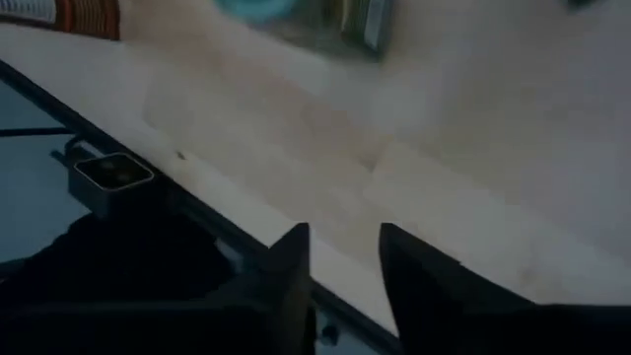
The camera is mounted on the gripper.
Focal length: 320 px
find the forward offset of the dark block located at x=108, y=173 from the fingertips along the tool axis 13.2 cm along the approach axis.
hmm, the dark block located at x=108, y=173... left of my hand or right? I'm going with left.
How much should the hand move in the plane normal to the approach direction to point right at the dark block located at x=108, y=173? It's 17.0 cm to the left and 2.6 cm down.
